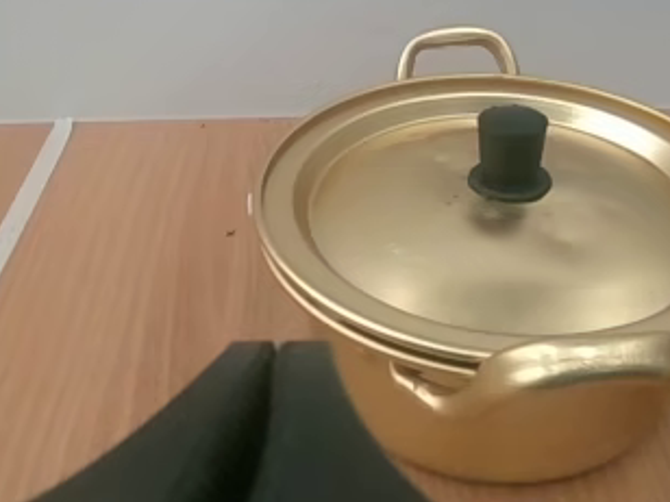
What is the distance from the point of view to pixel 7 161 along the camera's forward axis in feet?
1.512

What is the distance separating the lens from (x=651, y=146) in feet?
1.029

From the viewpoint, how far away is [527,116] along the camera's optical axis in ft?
0.903

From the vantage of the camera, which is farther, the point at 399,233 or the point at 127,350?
the point at 127,350

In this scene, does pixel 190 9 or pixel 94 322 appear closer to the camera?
pixel 94 322

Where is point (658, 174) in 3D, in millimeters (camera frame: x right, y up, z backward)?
(117, 28, -301)

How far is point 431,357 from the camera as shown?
0.764ft

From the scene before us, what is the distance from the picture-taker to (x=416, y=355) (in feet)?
0.774

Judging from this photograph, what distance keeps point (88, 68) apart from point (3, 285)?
0.160 meters

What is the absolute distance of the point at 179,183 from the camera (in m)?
0.439

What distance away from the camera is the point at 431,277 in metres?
0.255

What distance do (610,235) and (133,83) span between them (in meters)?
0.313

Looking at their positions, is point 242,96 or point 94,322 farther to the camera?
point 242,96

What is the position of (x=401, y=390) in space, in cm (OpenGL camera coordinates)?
(2.0, -4.0, -25.0)

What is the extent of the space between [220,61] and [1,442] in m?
0.252

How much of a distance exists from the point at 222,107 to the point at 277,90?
0.034m

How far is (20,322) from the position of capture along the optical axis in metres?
0.352

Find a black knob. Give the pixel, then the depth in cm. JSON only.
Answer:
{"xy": [510, 153], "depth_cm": 27.0}
